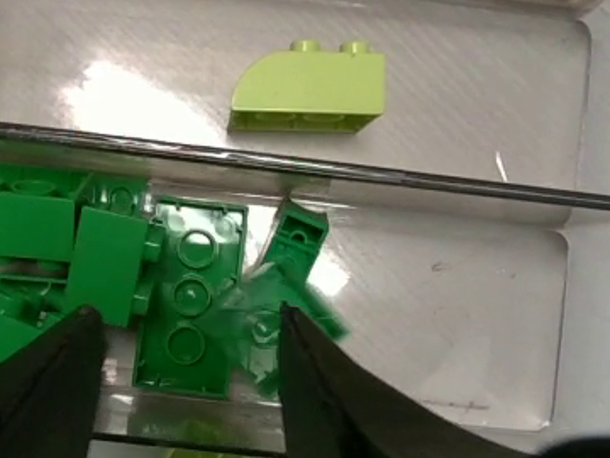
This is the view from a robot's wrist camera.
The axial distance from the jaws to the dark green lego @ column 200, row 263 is 5.3 centimeters.
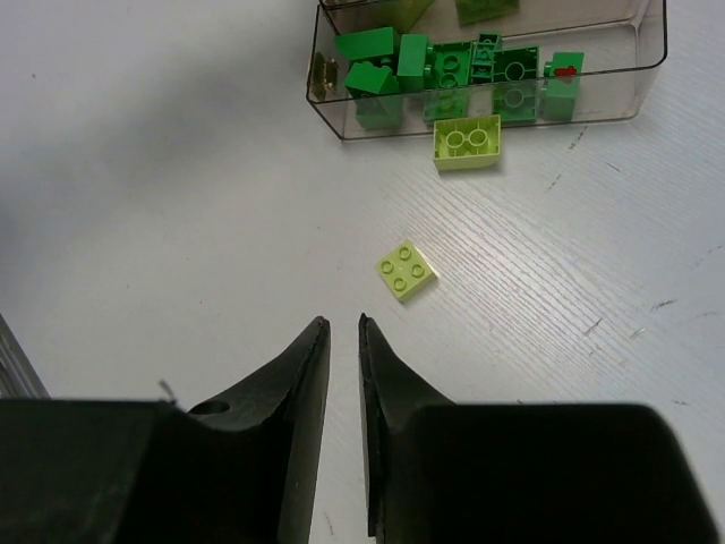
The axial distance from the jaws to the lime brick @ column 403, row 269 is 12.5 centimeters.
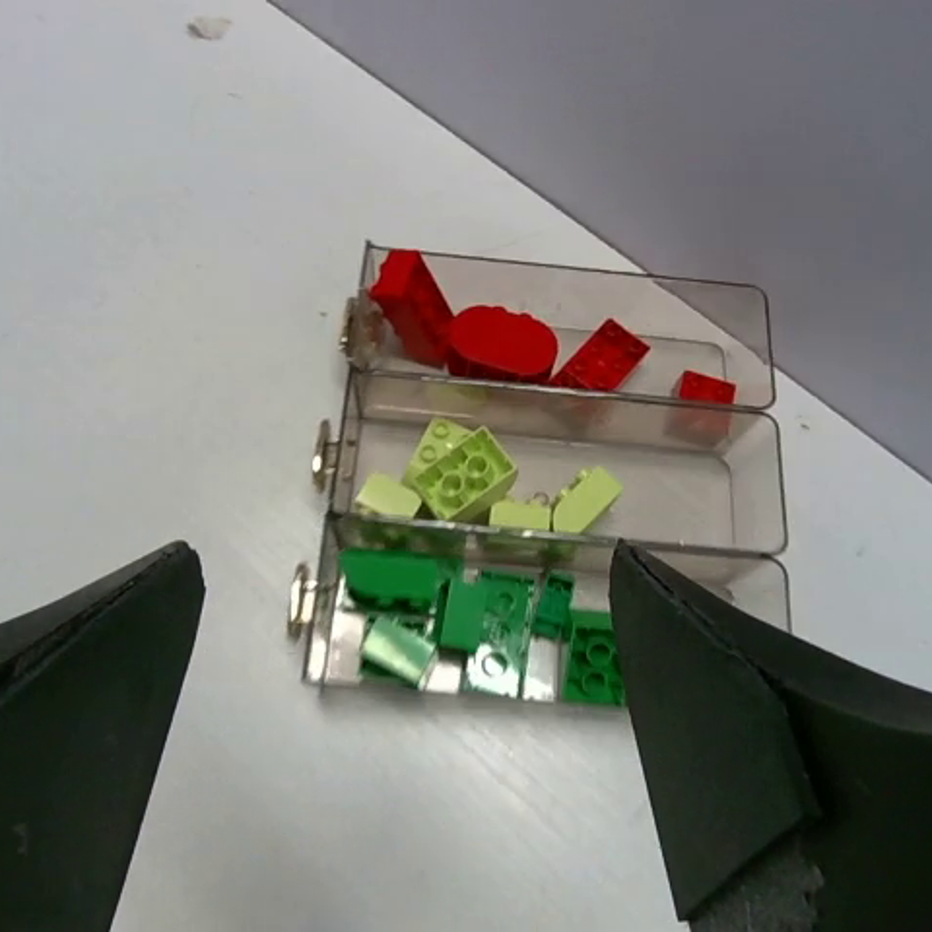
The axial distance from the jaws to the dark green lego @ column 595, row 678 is 8.6 centimeters.
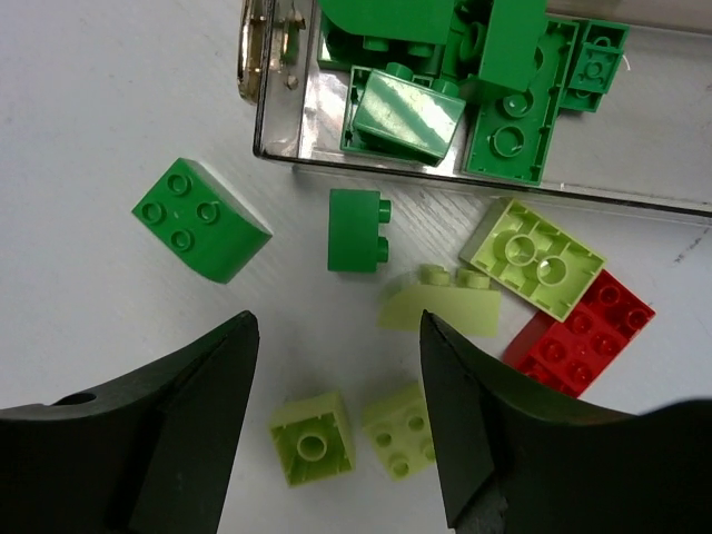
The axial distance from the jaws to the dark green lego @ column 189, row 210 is 5.2 centimeters.
